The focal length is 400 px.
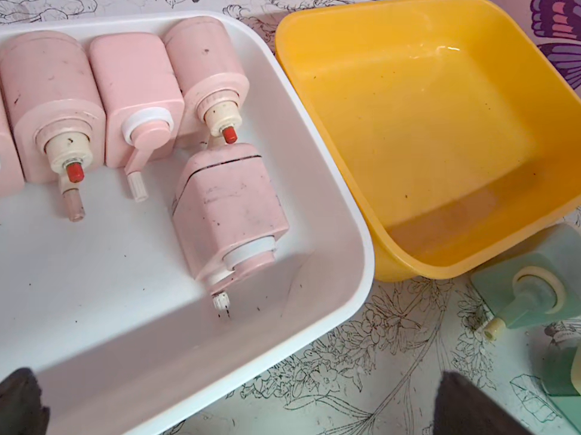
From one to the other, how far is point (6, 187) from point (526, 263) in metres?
0.40

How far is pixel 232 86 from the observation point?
0.28 metres

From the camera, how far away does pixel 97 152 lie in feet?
0.86

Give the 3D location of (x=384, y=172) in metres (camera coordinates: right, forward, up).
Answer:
(0.090, 0.417, 0.045)

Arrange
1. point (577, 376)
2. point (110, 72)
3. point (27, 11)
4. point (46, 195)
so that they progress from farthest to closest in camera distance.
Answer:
point (577, 376) > point (27, 11) > point (46, 195) > point (110, 72)

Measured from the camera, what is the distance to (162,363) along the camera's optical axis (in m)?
0.27

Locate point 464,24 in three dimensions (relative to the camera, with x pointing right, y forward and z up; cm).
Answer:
(20.9, 49.7, 22.3)

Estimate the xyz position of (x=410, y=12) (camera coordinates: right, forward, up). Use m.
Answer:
(0.127, 0.430, 0.208)

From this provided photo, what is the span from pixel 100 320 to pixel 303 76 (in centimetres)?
29.1

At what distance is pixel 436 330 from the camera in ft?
1.23

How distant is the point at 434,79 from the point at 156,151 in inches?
14.27

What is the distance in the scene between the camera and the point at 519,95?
0.51 m

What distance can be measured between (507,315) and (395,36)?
28.6 cm

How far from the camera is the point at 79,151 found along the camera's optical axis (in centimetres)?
22.4

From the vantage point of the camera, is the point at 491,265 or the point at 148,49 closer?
the point at 148,49

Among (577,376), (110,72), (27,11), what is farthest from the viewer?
(577,376)

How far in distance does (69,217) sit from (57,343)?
7.5 centimetres

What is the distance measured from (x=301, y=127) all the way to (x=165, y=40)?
121mm

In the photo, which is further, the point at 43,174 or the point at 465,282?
the point at 465,282

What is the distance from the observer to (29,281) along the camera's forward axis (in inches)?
9.91

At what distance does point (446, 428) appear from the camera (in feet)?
0.34

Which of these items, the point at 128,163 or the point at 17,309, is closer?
the point at 17,309

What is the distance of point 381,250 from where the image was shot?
0.994ft
